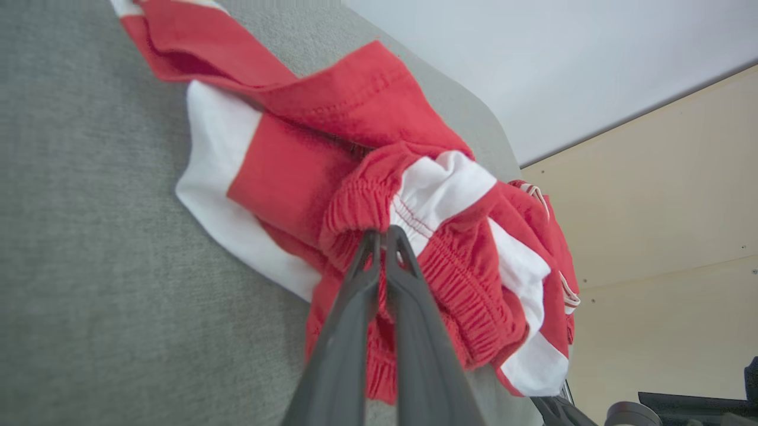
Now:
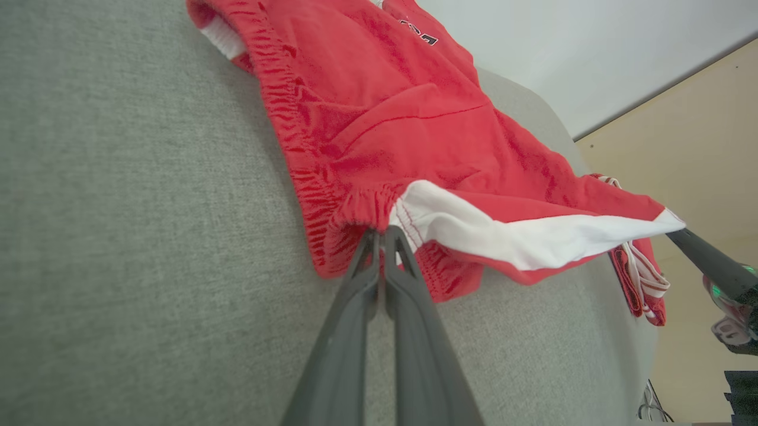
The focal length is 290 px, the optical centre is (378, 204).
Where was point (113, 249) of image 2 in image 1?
out of view
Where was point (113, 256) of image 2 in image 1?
out of view
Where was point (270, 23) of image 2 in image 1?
out of view
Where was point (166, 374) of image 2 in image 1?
out of view
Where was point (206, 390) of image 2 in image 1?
out of view
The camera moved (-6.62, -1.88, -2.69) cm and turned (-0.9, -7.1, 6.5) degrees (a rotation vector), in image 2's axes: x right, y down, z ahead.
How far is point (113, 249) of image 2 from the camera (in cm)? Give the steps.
Same point in image 1: out of view, so can't triangulate
Depth by eye ≈ 8.2 cm
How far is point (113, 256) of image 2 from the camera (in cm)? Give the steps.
Same point in image 1: out of view, so can't triangulate
Depth by eye ≈ 8.1 cm
